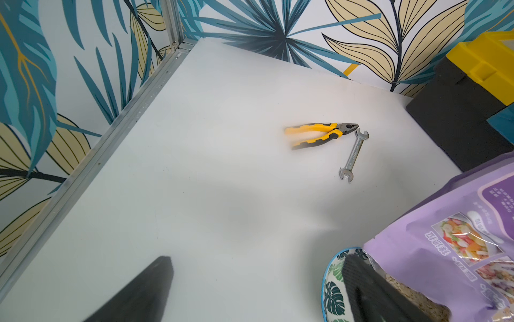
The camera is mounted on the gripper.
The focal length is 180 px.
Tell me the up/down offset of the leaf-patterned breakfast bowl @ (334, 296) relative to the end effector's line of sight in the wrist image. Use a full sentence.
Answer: The end-effector-frame vertical offset from the gripper line to the leaf-patterned breakfast bowl @ (334, 296) comes out to 138 mm down.
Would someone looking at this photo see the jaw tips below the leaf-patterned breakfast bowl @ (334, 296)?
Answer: Nope.
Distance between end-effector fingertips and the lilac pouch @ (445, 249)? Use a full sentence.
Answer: The Euclidean distance from the gripper fingertips to the lilac pouch @ (445, 249) is 182 mm.
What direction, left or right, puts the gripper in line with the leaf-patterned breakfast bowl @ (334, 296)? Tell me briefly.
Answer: The leaf-patterned breakfast bowl @ (334, 296) lies to the gripper's right.
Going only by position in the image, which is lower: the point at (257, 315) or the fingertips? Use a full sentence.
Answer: In the image, the point at (257, 315) appears lower than the fingertips.
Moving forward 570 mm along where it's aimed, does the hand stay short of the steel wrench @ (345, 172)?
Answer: Nope
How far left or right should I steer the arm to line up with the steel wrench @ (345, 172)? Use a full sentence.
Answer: The horizontal offset in the image from the tool tip to the steel wrench @ (345, 172) is 175 mm to the right.
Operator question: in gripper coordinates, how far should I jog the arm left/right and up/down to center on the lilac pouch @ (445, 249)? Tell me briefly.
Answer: Go 168 mm to the right and 51 mm down.
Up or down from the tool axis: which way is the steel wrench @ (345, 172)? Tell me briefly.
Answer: The gripper should go down.
